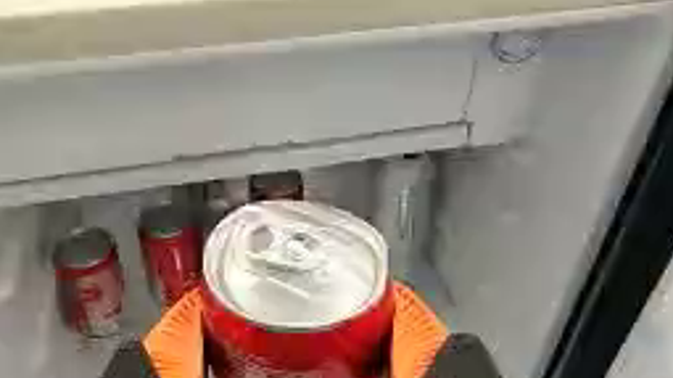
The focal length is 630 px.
Operator: I need the width of the silver lid at (294, 265). Give it in metres. Return JSON.
Robot: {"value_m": 0.051}
